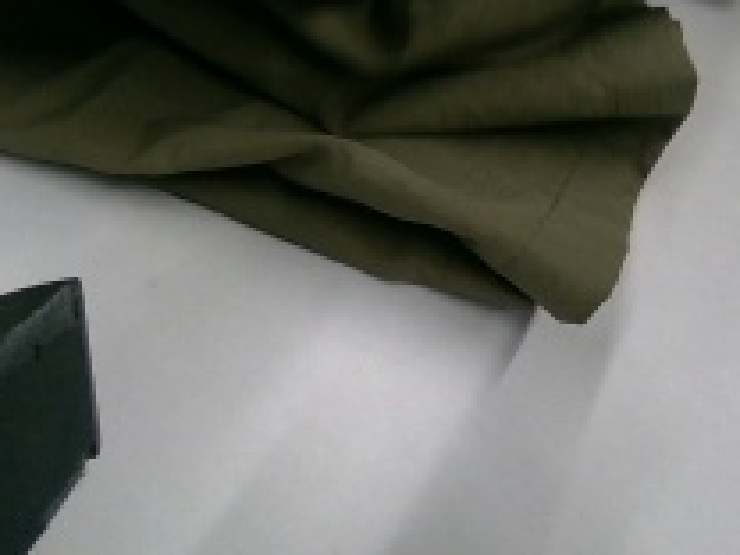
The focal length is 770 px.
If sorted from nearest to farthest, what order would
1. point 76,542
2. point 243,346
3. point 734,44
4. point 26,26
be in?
point 76,542, point 243,346, point 26,26, point 734,44

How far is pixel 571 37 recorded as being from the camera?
0.18 m

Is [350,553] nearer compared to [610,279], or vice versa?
[350,553]

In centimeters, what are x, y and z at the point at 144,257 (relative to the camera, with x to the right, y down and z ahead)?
(-4.6, -0.4, 16.0)

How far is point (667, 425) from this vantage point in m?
0.16

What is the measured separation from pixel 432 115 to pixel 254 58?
45 mm

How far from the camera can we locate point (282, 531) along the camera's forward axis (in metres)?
0.14

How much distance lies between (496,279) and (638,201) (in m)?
0.05

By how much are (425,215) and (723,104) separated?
128 millimetres

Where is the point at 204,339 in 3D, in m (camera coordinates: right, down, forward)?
(-0.032, 0.012, 0.152)

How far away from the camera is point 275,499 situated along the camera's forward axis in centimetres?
13.7

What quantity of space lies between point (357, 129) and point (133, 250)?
62 mm

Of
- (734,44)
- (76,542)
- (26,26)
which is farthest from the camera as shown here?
(734,44)

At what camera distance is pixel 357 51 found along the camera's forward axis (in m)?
0.18

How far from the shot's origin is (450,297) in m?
0.17

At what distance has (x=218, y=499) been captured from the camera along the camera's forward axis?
5.33 inches

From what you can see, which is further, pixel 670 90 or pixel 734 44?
pixel 734 44

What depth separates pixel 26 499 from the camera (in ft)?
0.24

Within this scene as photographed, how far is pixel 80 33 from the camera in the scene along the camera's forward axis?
185 millimetres

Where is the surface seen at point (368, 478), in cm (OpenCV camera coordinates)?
(0.0, 3.7, 14.3)

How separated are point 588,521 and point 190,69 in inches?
5.35

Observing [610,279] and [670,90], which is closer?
[610,279]
